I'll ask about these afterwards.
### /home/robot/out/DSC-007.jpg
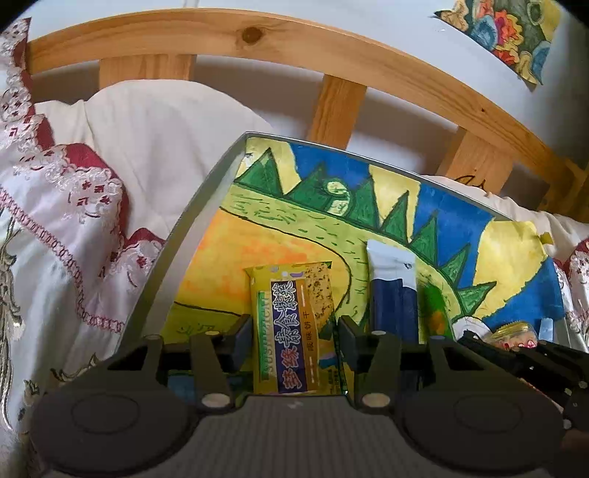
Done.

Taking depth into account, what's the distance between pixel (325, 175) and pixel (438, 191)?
About 11.6 centimetres.

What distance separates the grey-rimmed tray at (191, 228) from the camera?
About 18.1 centimetres.

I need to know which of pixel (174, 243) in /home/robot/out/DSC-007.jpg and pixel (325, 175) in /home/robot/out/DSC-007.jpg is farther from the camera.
Pixel (325, 175) in /home/robot/out/DSC-007.jpg.

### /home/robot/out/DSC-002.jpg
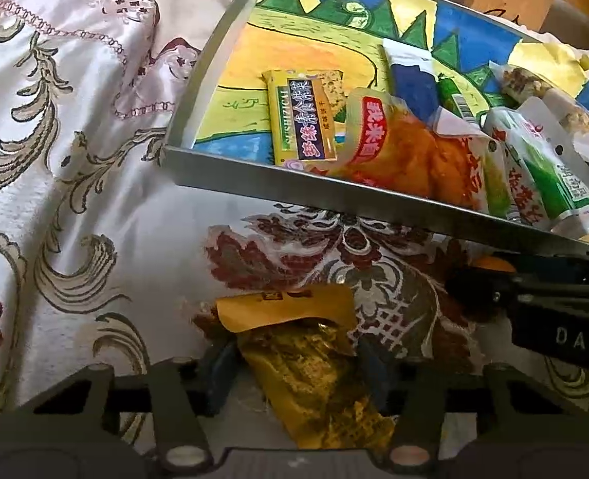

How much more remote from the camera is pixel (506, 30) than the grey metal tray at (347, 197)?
About 10.7 centimetres.

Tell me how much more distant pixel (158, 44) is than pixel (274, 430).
About 13.0 centimetres.

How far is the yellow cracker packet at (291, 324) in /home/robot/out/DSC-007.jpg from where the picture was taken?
About 15.7 centimetres.

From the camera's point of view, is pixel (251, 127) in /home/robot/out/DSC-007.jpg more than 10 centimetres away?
Yep.

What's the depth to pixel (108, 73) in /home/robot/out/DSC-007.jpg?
About 20.1 centimetres.

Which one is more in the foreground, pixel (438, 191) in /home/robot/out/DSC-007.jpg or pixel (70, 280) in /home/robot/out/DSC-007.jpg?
Pixel (70, 280) in /home/robot/out/DSC-007.jpg.

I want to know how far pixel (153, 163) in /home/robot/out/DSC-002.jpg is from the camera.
About 21.5 centimetres.

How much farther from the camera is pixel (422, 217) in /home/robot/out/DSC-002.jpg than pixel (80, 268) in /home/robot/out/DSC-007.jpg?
7.4 centimetres.

